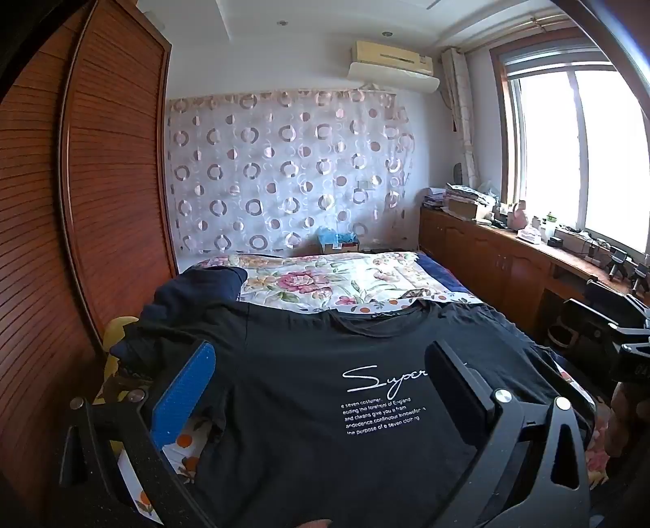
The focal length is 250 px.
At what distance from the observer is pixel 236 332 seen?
324mm

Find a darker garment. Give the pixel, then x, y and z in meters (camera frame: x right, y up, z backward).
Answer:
[199, 284], at (-0.198, -0.018, -0.386)

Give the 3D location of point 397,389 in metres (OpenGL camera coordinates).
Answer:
(0.100, -0.148, -0.290)

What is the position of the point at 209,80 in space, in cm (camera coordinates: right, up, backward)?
(-91.4, 162.2, -149.1)

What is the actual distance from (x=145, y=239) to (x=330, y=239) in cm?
142.4

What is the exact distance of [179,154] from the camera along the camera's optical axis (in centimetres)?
166.6

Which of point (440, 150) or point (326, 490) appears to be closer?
point (326, 490)

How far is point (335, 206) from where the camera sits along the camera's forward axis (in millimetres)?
2080

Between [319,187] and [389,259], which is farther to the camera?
[319,187]

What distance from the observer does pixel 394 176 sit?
2036 mm

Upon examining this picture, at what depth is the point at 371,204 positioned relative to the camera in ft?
6.92

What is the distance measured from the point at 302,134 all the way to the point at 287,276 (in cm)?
124.8

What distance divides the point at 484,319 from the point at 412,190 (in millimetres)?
1970

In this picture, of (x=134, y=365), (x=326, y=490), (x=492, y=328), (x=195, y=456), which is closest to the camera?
(x=326, y=490)

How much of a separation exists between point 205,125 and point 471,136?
7.370ft

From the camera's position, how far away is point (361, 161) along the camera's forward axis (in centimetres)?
196.0

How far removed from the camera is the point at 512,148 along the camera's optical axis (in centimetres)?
137.2

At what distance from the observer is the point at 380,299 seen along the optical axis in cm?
104.5
